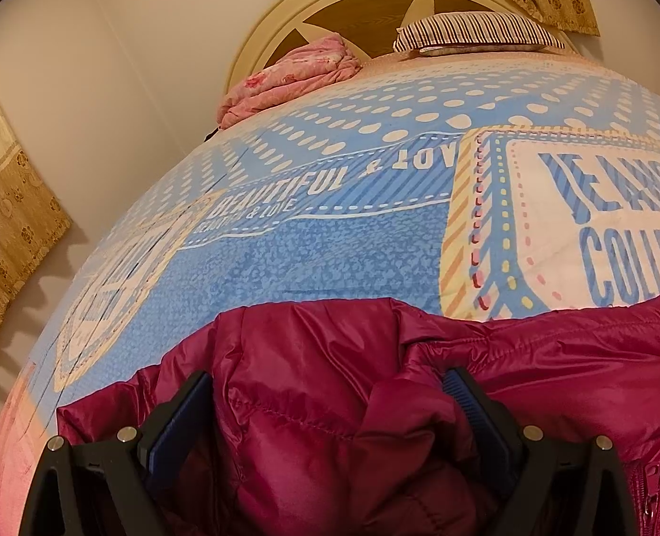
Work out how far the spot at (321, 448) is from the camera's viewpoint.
approx. 7.0 centimeters
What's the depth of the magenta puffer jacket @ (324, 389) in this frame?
approx. 8.4 centimeters
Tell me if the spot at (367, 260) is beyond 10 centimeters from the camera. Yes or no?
yes
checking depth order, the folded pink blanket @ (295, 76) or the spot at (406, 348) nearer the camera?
the spot at (406, 348)
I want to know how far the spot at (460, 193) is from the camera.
approx. 17.8 centimeters
